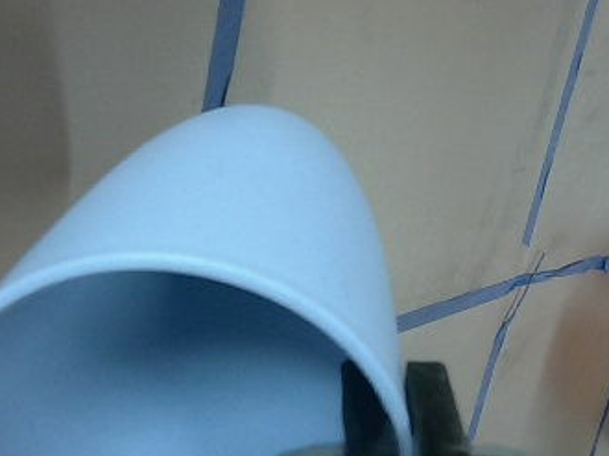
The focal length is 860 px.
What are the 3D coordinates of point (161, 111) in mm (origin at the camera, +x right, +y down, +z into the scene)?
(-41, -34, 249)

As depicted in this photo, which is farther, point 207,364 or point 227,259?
point 207,364

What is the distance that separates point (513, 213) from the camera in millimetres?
441

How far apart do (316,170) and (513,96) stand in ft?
0.782

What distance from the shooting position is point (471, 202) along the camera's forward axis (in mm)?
404

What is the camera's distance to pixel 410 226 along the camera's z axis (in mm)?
372

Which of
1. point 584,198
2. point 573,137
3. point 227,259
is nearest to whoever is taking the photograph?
point 227,259

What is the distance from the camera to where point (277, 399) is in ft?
0.683

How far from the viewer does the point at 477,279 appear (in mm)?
437

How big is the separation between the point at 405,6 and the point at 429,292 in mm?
146

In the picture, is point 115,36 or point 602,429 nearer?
point 115,36

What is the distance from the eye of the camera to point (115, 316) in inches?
7.93

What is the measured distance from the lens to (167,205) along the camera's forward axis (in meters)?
0.147

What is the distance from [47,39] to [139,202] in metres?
0.085

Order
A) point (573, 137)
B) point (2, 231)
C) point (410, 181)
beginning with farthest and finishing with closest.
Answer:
point (573, 137), point (410, 181), point (2, 231)

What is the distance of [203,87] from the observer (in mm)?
257

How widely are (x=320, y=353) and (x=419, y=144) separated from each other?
16.0cm

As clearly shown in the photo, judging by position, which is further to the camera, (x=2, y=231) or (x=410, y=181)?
(x=410, y=181)

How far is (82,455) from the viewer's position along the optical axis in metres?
0.177

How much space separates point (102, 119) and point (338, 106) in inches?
3.86

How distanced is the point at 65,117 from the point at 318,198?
0.090 meters

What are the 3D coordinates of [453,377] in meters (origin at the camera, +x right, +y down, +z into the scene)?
(0.079, 0.079, 0.458)

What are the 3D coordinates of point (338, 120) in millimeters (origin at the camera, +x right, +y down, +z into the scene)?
(12, -38, 309)
